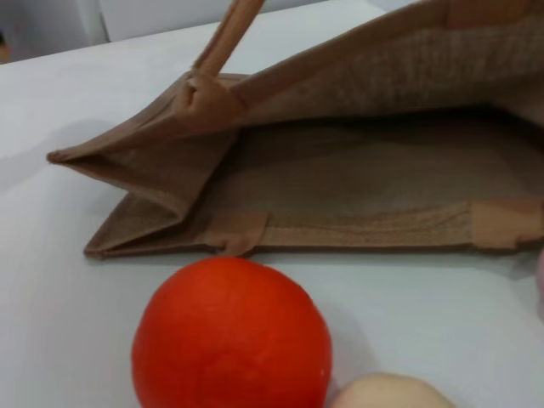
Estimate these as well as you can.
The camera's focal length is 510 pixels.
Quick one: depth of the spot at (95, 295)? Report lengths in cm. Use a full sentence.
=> The distance from the camera to the spot at (95, 295) is 30.0 cm.
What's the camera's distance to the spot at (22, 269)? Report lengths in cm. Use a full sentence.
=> The camera is separated from the spot at (22, 269) by 32.6 cm.
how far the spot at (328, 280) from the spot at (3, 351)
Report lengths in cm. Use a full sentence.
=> The vector from the spot at (328, 280) to the spot at (3, 351) has a length of 17.7 cm.
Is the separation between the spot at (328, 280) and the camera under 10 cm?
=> No.
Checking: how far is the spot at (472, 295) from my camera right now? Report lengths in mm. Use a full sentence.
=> The distance between the lens and the spot at (472, 295) is 279 mm.
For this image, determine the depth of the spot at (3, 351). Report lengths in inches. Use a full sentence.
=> The estimated depth of the spot at (3, 351) from the camera is 10.7 in.
